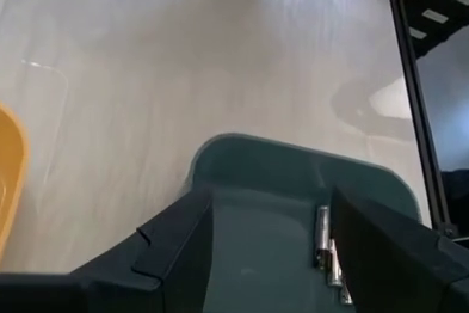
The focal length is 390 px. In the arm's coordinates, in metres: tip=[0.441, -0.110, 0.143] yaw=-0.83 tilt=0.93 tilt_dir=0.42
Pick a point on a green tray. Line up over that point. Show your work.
Green tray: pixel (271, 178)
Where the gripper would land: (148, 280)
Gap right in the image ≈ 0.069 m
Gap up in the image ≈ 0.063 m
Image right, in the arm's axes = (cos(yaw), sin(yaw)) = (cos(-0.83), sin(-0.83)) = (0.675, -0.738)
Image up, in the arm's axes = (-sin(yaw), cos(yaw)) = (0.738, 0.675)
Move = gap right × image right + gap up × image up = 0.069 × (0.675, -0.738) + 0.063 × (0.738, 0.675) = (0.093, -0.008) m
Target = tip + move = (0.441, -0.110) + (0.093, -0.008) = (0.534, -0.118) m
Distance to move = √(0.093² + (-0.008)²) = 0.093 m
Lined up to begin with (within 0.02 m)? 0.093 ≥ 0.02, so no
